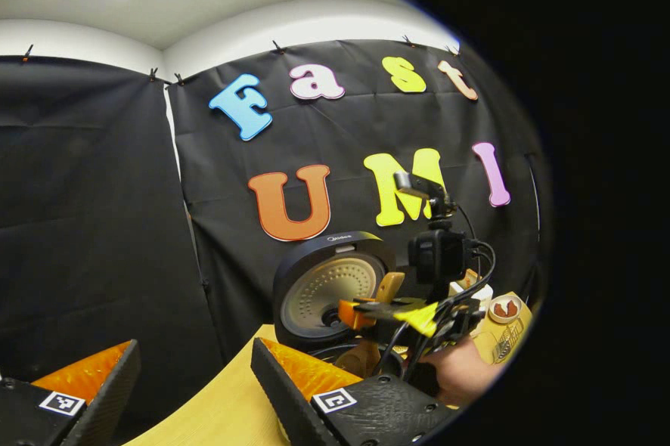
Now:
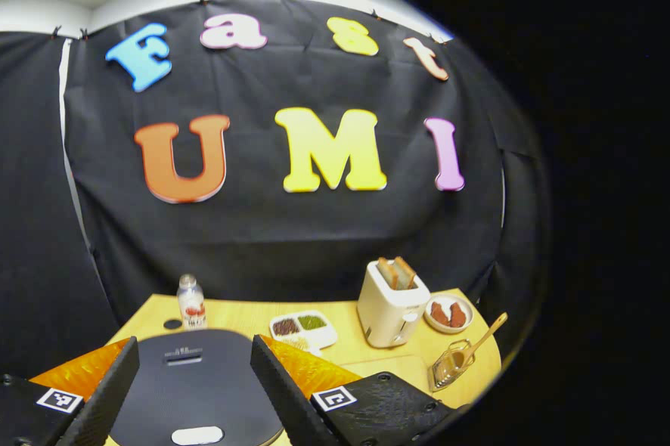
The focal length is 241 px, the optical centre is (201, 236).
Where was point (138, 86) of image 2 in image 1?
[245, 136]
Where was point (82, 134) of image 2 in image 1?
[198, 180]
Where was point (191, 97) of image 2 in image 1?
[294, 147]
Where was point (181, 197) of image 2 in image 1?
[293, 237]
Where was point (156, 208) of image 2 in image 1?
[269, 245]
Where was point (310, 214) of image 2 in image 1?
[398, 243]
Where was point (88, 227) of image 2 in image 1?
[203, 264]
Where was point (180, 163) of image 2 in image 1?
[290, 207]
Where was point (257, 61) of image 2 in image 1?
[341, 111]
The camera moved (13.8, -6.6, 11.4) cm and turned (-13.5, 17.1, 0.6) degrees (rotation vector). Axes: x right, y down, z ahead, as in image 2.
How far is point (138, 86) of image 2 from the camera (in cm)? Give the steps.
In image 1: (245, 136)
Lens distortion: too large to triangulate
Depth ≈ 65.4 cm
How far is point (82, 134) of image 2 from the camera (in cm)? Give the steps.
In image 1: (198, 180)
Lens distortion: too large to triangulate
Depth ≈ 73.8 cm
